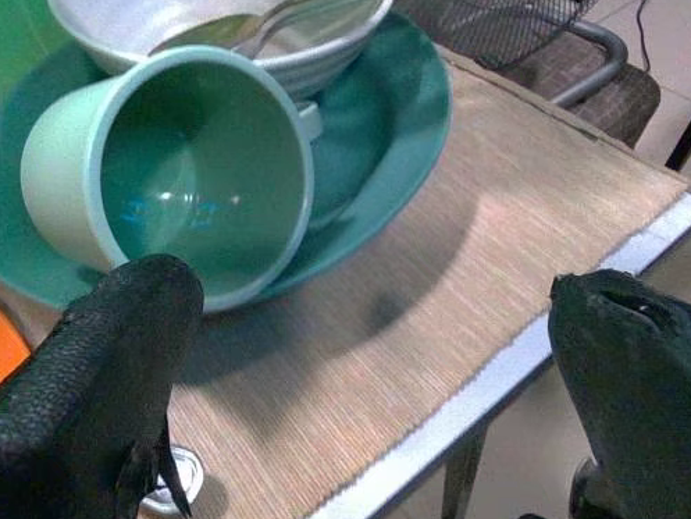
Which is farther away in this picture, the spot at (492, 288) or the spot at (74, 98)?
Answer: spot at (492, 288)
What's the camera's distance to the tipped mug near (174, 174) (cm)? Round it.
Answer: 22
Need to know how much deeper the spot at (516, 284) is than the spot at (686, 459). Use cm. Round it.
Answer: 15
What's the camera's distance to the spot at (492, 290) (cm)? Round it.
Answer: 22
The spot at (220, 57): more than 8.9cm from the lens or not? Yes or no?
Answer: yes
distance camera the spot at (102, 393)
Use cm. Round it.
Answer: 6
